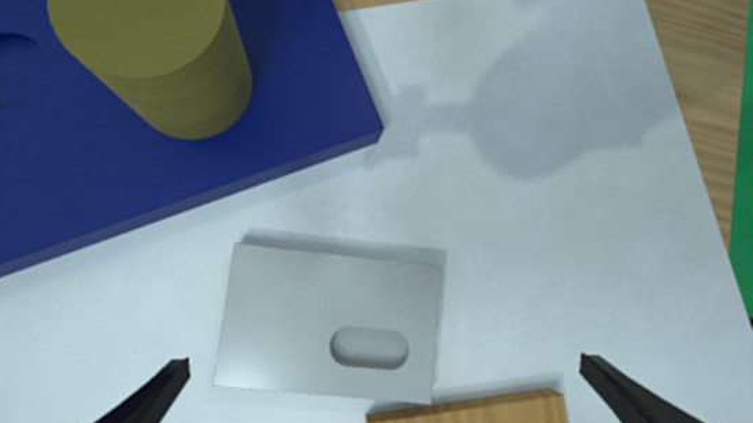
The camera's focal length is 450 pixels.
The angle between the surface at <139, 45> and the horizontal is 0°.
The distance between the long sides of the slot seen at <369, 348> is 1.8 centimetres.
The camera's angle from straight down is 11°.
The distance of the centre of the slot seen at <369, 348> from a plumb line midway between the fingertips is 1.6 centimetres.
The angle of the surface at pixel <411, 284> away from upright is 90°.
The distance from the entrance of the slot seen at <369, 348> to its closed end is 0.8 centimetres.
